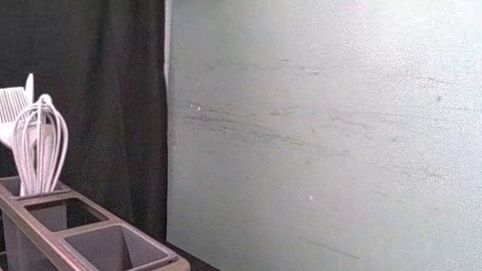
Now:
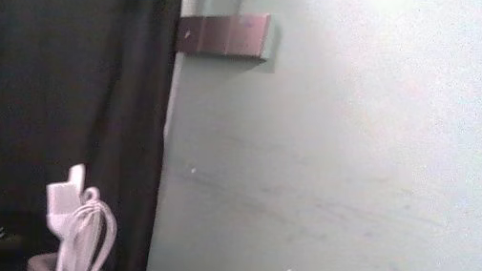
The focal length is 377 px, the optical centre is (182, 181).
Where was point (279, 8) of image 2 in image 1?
out of view
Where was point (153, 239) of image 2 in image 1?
[169, 189]
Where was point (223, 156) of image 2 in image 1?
[228, 86]
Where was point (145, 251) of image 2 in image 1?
[162, 203]
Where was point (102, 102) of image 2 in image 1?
[93, 48]
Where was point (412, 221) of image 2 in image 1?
[447, 114]
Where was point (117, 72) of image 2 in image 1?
[104, 12]
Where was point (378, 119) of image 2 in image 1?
[395, 1]
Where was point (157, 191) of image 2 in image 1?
[165, 137]
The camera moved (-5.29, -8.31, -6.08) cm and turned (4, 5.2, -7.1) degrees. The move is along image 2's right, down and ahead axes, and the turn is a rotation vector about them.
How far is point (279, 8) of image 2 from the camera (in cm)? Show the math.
Match in image 1: out of view, so can't triangulate
Depth ≈ 80.0 cm
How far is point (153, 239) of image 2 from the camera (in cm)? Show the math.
Match in image 1: (169, 189)
Lens distortion: small
Without the rotation = (169, 189) rotated by (-4, -5.2, 7.1) degrees = (132, 212)
Parallax in y = 212 − 239 = -27 px
Pixels from centre = 212 − 181 = 31 px
Depth = (focal length × move down − pixels from centre × move ahead) ÷ parallax = (377 × (-8.31) − 31 × (-6.08)) ÷ (-27) = (-3132.87 − (-188.48)) ÷ (-27) = -2944.39 ÷ (-27) = 109.1 cm
